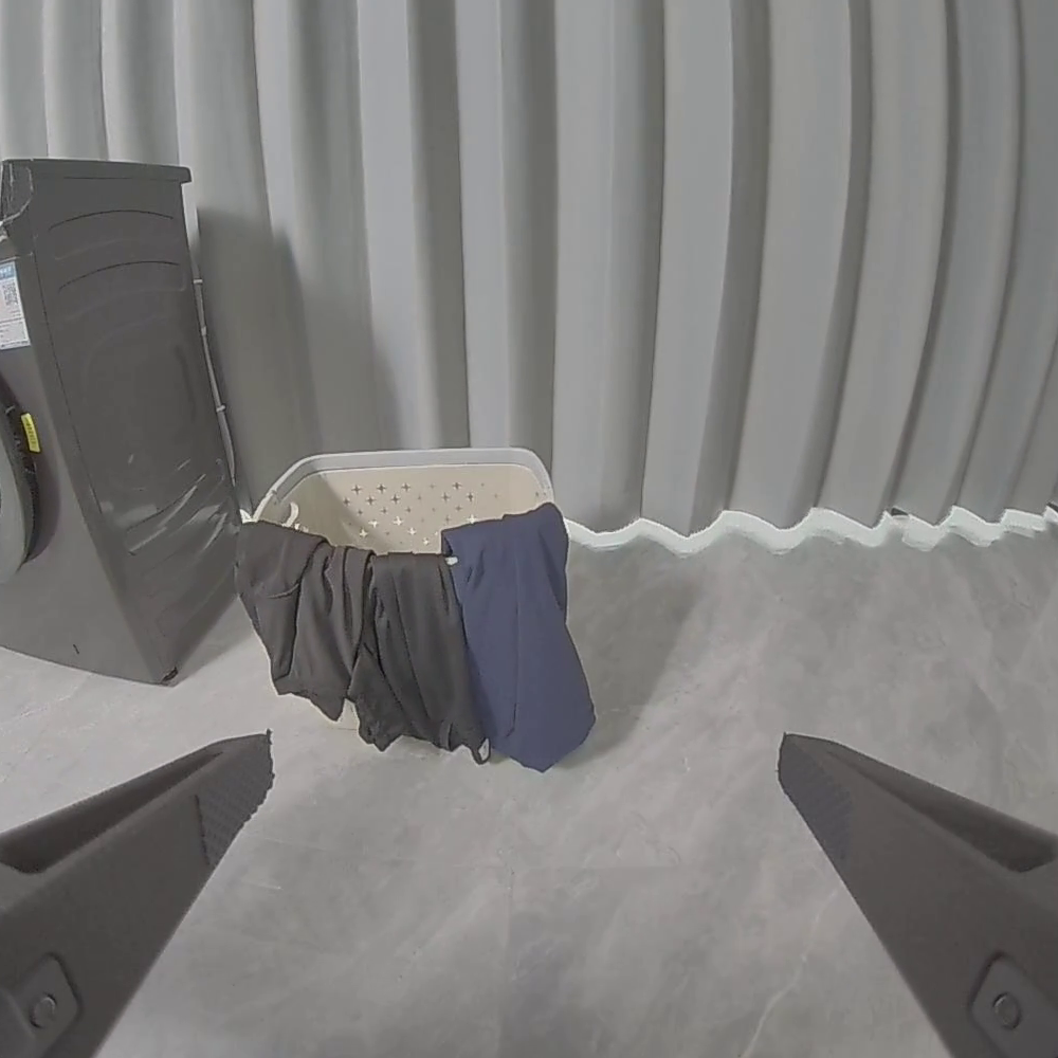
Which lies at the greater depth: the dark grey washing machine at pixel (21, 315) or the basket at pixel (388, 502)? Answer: basket
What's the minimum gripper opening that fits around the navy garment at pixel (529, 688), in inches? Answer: 4.8
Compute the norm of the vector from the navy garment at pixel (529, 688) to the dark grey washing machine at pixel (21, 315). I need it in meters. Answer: 0.802
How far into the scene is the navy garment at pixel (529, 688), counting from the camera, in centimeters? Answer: 63.6
